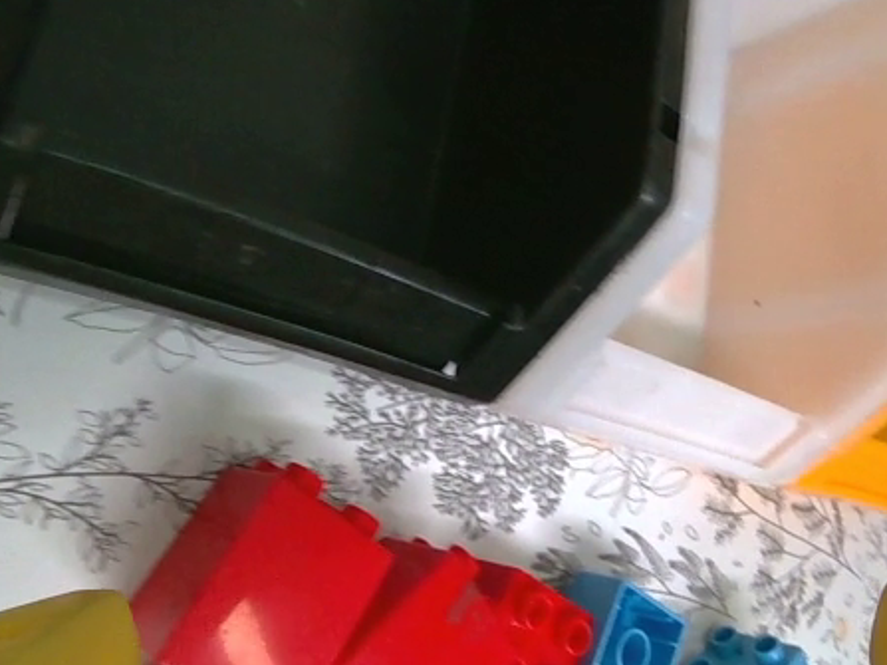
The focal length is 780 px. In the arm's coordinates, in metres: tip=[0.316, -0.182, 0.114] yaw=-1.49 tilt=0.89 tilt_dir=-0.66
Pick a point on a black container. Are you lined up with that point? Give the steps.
Black container: at (348, 108)
Where the gripper would land if lowered vertically: (274, 565)
Error right in the picture ≈ 0.027 m
Error up in the picture ≈ 0.109 m
Picture right, in the arm's axes = (cos(yaw), sin(yaw)) = (cos(-1.49), sin(-1.49)) = (0.081, -0.997)
Picture up, in the arm's axes = (-sin(yaw), cos(yaw)) = (0.997, 0.081)
Move = error right × picture right + error up × picture up = 0.027 × (0.081, -0.997) + 0.109 × (0.997, 0.081) = (0.111, -0.018) m
New position = tip + move = (0.316, -0.182) + (0.111, -0.018) = (0.427, -0.200) m
Distance to move = √(0.111² + (-0.018)²) = 0.112 m
Lined up (within 0.02 m)? 0.112 ≥ 0.02, so no
